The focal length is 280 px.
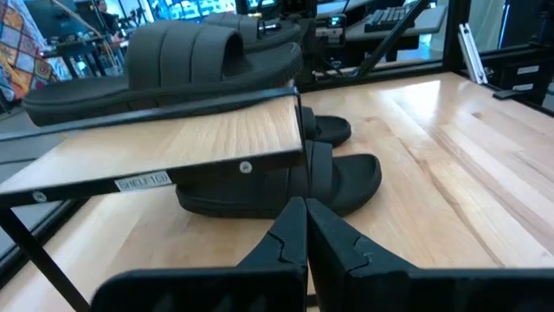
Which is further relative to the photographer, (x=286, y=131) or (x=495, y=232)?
(x=495, y=232)

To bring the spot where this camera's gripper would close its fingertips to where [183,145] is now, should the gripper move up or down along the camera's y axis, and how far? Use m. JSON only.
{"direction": "up", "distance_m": 0.028}

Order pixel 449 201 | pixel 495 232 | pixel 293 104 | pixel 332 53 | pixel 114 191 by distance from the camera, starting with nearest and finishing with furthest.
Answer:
1. pixel 114 191
2. pixel 293 104
3. pixel 495 232
4. pixel 449 201
5. pixel 332 53

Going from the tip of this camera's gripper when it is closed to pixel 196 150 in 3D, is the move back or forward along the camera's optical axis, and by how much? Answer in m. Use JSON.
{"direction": "forward", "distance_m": 0.065}

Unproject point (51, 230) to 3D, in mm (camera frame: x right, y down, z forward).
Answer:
(-314, 99, 381)

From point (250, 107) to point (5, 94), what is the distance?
6579mm

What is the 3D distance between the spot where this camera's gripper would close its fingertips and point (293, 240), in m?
0.040

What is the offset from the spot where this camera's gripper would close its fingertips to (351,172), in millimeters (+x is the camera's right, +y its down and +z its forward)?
(83, -1, 252)

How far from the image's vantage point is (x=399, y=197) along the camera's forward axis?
1.101 feet

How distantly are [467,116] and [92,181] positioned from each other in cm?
54.7

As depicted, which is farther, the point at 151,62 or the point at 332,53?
the point at 332,53

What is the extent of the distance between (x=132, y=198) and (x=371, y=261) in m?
0.444

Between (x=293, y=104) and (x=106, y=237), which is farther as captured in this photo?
(x=106, y=237)

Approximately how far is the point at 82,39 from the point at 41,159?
4.729 metres

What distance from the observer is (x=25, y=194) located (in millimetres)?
171

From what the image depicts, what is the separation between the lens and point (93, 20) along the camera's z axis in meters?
4.021

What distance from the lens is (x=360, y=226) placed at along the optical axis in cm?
30.4

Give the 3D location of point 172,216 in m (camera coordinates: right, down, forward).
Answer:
(-0.142, 0.076, 0.373)

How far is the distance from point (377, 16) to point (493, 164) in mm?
908

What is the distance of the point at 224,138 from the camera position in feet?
0.601

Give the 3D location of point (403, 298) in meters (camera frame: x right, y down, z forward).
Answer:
(0.017, 0.019, 0.039)

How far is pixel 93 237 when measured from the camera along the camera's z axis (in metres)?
0.361

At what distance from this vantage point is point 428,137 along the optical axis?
1.454 feet

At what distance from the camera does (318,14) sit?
0.535m

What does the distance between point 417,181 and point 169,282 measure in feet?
1.218

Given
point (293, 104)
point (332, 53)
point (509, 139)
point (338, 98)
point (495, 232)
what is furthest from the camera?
point (338, 98)

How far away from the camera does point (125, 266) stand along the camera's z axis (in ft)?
1.014
